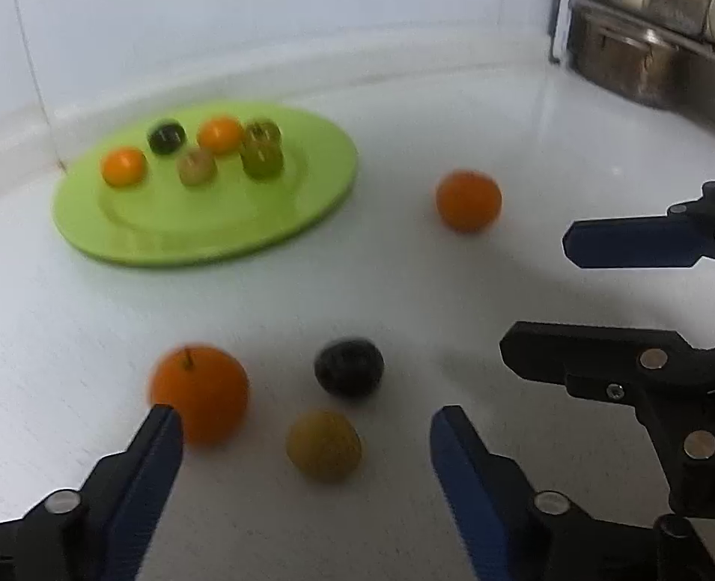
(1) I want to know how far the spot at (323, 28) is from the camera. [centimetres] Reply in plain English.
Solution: Maybe 42.5 centimeters.
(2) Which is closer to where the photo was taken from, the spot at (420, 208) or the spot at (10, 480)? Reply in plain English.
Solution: Should be the spot at (10, 480).
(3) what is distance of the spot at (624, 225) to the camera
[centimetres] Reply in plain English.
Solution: It's roughly 14.2 centimeters from the lens.
